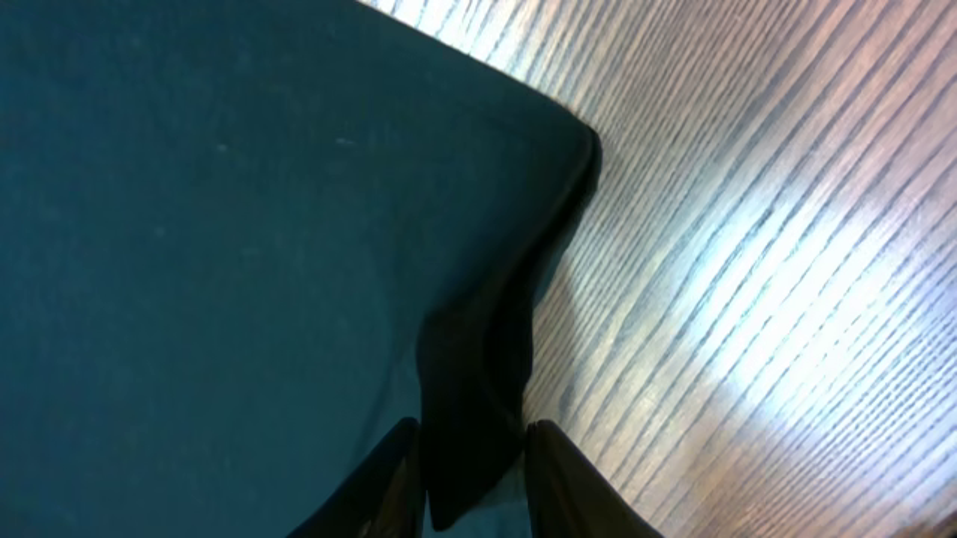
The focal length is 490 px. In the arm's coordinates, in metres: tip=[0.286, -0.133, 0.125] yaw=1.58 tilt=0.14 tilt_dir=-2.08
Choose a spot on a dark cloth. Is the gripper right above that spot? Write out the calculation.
Dark cloth: pixel (293, 192)
Going straight down, the gripper lands at: (512, 241)
Offset right in the image: about -0.103 m
Offset up in the image: about 0.019 m
Image right, in the arm's axes = (cos(yaw), sin(yaw)) = (cos(1.58), sin(1.58)) = (-0.009, 1.000)
Image up, in the arm's axes = (-sin(yaw), cos(yaw)) = (-1.000, -0.009)
Move = offset right * image right + offset up * image up = -0.103 * (-0.009, 1.000) + 0.019 * (-1.000, -0.009) = (-0.018, -0.103) m
Goal = tip + move = (0.286, -0.133) + (-0.018, -0.103) = (0.268, -0.236) m
Distance to move = sqrt((-0.018)^2 + (-0.103)^2) = 0.105 m
Lined up (within 0.02 m)? 0.105 >= 0.02, so no
